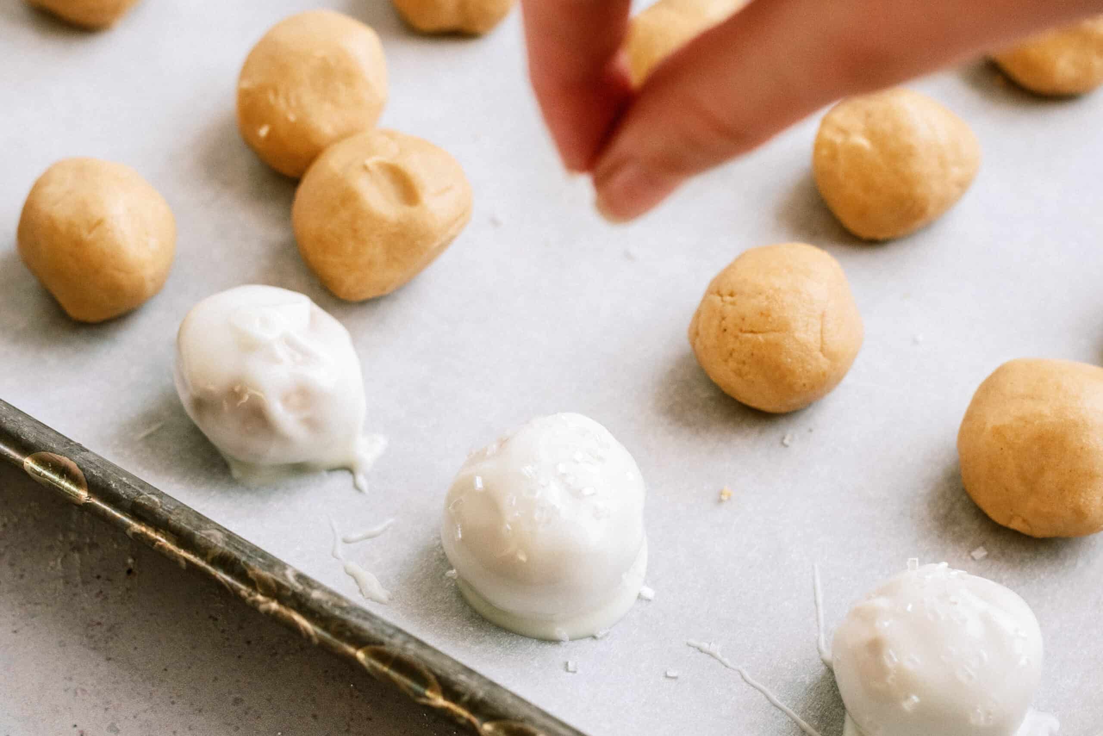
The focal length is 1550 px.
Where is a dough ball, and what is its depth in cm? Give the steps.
Position in the image: (548, 529)
Endpoints: (544, 637), (555, 414)
Span in the image = √((555 - 544)² + (637 - 414)²) = 223 px
Real span ≈ 3.4 cm
Distance from the camera = focal length · real span / span in the image = 1550 · 3.4 / 223 = 23.6 cm
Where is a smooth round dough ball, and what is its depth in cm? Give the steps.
Position in the image: (377, 212)
Endpoints: (306, 262), (455, 159)
Span in the image = √((455 - 306)² + (262 - 159)²) = 181 px
Real span ≈ 3.1 cm
Distance from the camera = focal length · real span / span in the image = 1550 · 3.1 / 181 = 26.5 cm
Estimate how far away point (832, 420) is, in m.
0.266
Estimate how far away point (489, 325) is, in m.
0.273
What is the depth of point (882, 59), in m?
0.168
